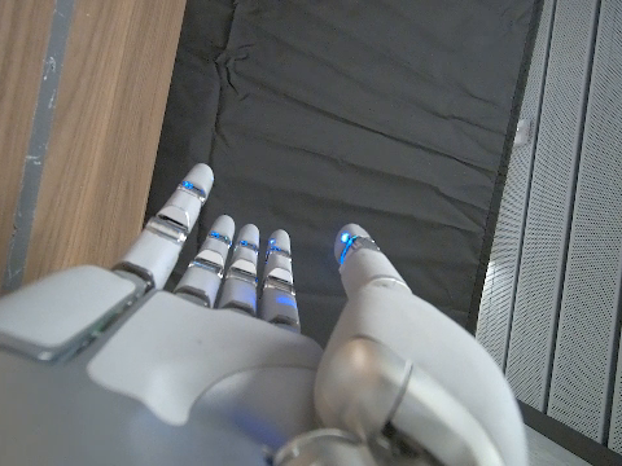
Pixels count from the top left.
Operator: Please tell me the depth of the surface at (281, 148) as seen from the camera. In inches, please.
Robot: 23.8 inches.
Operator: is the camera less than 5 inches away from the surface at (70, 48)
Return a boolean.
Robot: False
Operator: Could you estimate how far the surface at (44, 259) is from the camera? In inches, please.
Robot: 8.2 inches.
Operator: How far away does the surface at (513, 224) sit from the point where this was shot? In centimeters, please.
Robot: 157.6 centimeters.
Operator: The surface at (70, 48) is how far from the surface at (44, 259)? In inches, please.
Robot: 5.8 inches.
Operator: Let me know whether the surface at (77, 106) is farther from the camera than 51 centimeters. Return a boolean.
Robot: False
